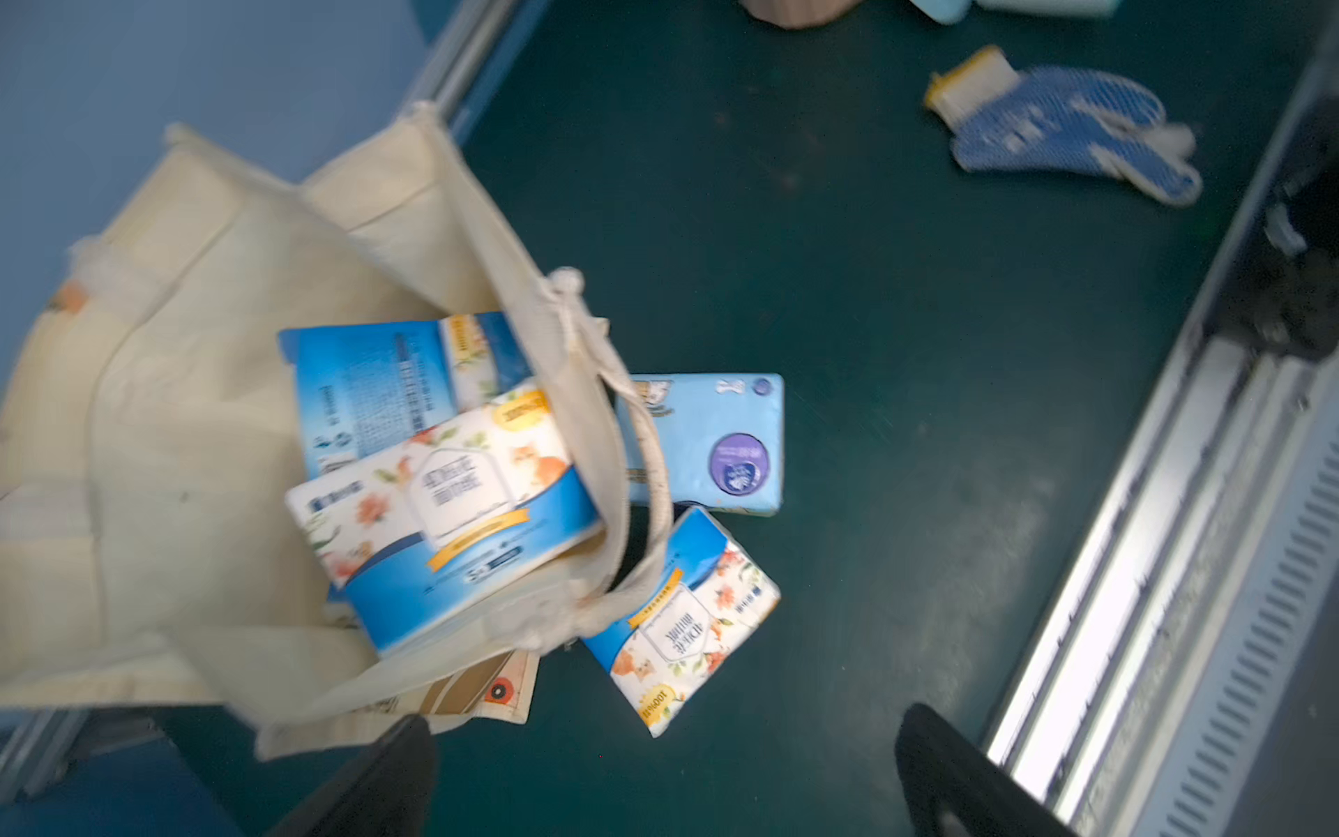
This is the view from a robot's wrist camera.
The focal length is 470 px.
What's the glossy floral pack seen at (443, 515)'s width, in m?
About 0.083 m across.
